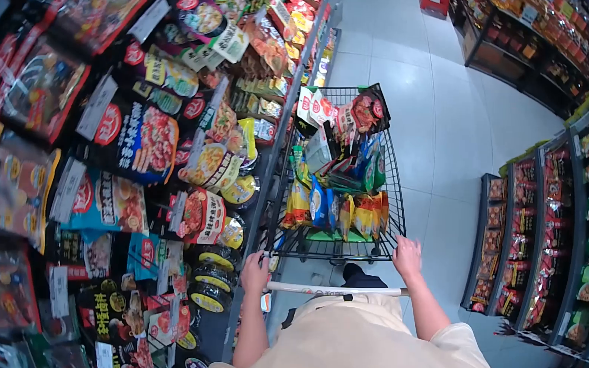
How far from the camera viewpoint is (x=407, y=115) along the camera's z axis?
1.693 m

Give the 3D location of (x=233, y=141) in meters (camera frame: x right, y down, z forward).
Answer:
(-0.276, -0.193, 0.999)

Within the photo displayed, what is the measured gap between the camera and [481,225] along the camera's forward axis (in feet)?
4.202

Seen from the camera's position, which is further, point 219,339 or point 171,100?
point 219,339

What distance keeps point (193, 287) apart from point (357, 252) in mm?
1028

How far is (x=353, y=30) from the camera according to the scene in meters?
1.936

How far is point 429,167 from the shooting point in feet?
5.159

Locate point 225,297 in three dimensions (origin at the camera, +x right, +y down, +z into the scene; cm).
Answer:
(-30.2, 49.2, 87.7)

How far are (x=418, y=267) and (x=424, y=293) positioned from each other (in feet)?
0.350

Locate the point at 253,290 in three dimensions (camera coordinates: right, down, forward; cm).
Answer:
(-11.2, 29.4, 57.8)

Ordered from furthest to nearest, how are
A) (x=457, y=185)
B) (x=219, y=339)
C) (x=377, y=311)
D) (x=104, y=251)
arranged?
(x=457, y=185)
(x=219, y=339)
(x=104, y=251)
(x=377, y=311)

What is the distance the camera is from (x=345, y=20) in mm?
1963

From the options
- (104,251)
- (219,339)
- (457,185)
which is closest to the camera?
(104,251)

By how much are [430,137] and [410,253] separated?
144.4 centimetres

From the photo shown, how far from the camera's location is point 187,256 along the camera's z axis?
0.908 metres

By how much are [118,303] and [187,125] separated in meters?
0.616

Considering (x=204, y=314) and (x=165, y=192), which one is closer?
(x=165, y=192)

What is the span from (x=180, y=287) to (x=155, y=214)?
0.376m

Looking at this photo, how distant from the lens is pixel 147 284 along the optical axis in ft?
2.002

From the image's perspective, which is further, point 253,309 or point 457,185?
point 457,185

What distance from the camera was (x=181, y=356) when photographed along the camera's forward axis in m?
0.917

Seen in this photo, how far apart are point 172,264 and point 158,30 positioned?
2.511 feet

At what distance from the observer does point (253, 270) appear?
0.632 meters
